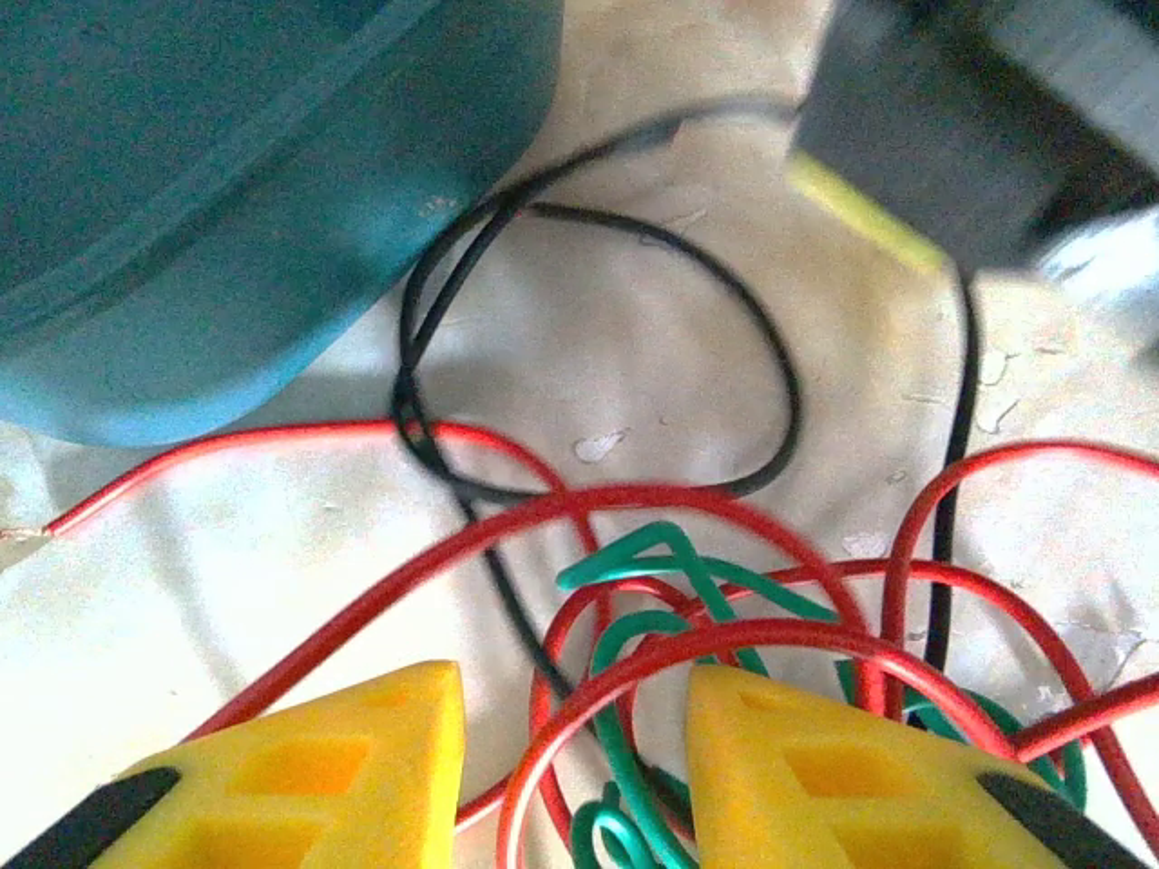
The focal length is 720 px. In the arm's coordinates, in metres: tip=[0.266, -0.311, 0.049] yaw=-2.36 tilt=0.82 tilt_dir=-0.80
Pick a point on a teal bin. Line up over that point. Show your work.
Teal bin: pixel (227, 171)
Where the gripper would land: (573, 700)
Gap right in the image ≈ -0.041 m
Gap up in the image ≈ 0.058 m
Image right, in the arm's axes = (cos(yaw), sin(yaw)) = (cos(-2.36), sin(-2.36)) = (-0.710, -0.704)
Image up, in the arm's axes = (-sin(yaw), cos(yaw)) = (0.704, -0.710)
Move = gap right × image right + gap up × image up = -0.041 × (-0.710, -0.704) + 0.058 × (0.704, -0.710) = (0.070, -0.012) m
New position = tip + move = (0.266, -0.311) + (0.070, -0.012) = (0.336, -0.323) m
Distance to move = √(0.070² + (-0.012)²) = 0.071 m
Lined up before moving (within 0.02 m)? 0.071 ≥ 0.02, so no
